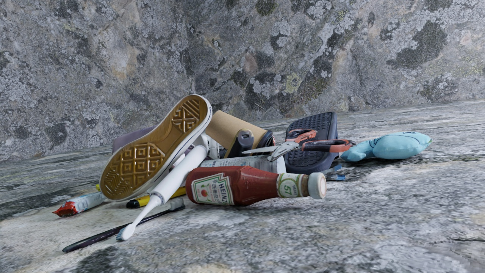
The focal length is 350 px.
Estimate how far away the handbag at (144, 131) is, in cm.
78.9
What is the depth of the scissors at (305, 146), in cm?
59.2
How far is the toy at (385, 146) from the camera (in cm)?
67.5
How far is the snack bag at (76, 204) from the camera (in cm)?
60.6
